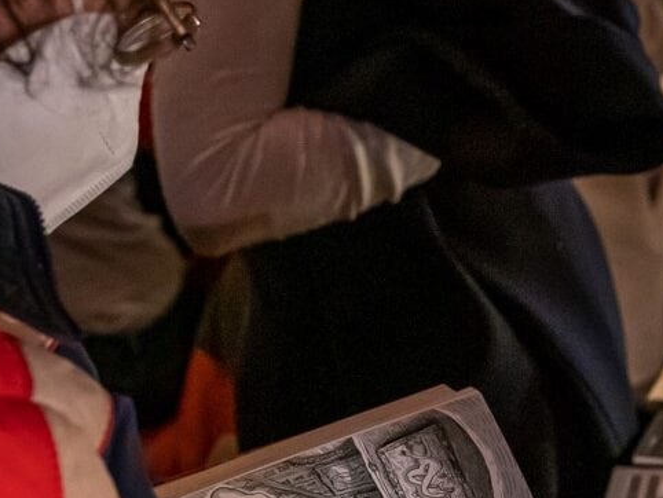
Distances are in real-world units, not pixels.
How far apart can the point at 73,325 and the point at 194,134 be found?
26.9 inches

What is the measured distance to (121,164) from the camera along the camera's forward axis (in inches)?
35.3

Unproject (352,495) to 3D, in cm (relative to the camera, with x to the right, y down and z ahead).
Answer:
(1, 15, 99)

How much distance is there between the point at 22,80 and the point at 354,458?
354mm

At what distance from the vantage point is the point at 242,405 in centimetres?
151

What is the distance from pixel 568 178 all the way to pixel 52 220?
1.89 ft

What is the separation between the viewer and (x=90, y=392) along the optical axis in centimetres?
65

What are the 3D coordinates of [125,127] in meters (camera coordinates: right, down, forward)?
(-0.11, -0.07, 0.87)

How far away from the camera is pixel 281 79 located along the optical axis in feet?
4.58

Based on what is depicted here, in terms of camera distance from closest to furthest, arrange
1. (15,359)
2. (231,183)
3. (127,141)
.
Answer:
(15,359), (127,141), (231,183)

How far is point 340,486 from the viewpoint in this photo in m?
0.99

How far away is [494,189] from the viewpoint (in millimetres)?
1441

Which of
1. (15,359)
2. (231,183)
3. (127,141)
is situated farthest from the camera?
(231,183)

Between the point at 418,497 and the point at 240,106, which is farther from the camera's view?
the point at 240,106

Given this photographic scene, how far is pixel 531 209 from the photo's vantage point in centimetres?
148

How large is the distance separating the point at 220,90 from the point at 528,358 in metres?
0.37

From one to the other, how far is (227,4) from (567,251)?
1.31ft

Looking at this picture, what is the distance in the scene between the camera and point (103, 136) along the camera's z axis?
0.86 m

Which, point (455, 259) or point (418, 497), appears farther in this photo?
point (455, 259)

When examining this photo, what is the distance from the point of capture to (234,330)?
1.54 metres

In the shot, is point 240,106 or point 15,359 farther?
point 240,106

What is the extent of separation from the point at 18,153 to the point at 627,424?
2.98 ft

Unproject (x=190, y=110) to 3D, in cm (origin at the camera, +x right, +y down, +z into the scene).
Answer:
(-12, -12, 140)
